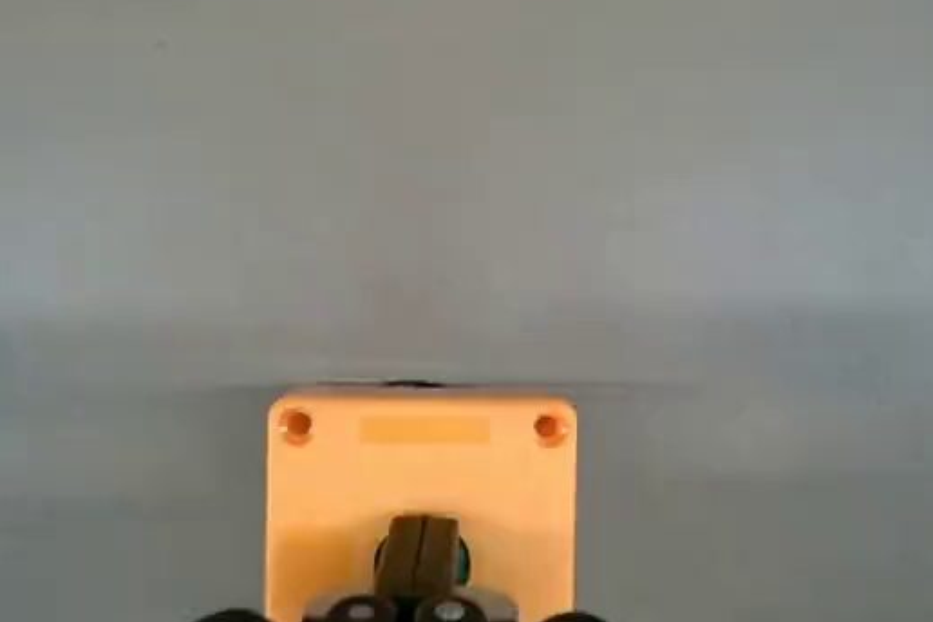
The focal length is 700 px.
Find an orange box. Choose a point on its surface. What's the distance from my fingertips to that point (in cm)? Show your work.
Where the fingertips would meet: at (427, 556), depth ≈ 15.6 cm
Orange box: at (418, 483), depth ≈ 17.2 cm
Forward = object depth − fingertip depth = 17.2 − 15.6 = 1.6 cm
Right of the fingertips ≈ -0.3 cm
Down from the fingertips ≈ -1.3 cm
Total distance = √(forward² + right² + down²) = √(1.6² + (-0.3)² + (-1.3)²) = 2.1 cm
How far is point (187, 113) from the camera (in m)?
0.225
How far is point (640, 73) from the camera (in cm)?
23.4
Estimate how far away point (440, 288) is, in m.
0.232
